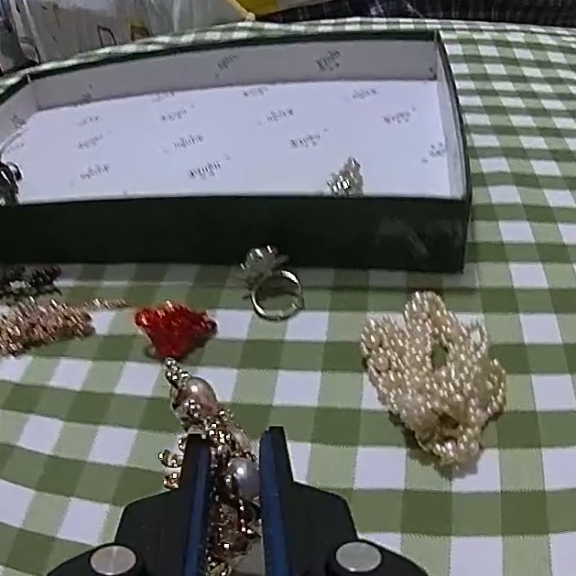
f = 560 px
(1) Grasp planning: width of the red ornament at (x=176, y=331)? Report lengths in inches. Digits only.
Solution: 0.8
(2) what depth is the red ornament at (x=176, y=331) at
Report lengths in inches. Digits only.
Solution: 7.9
